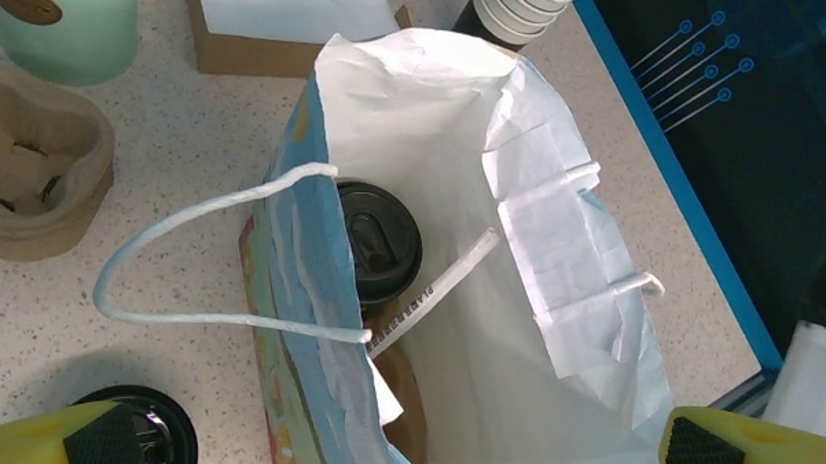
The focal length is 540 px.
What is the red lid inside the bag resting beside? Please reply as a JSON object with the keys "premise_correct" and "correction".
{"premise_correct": false, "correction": "The lid inside the bag is black, not red."}
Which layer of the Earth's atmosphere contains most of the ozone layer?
The stratosphere
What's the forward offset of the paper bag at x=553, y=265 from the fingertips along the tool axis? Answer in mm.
Around 176mm forward.
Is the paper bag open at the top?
Yes, it is open.
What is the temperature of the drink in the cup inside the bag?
The temperature of the drink cannot be determined from the photo.
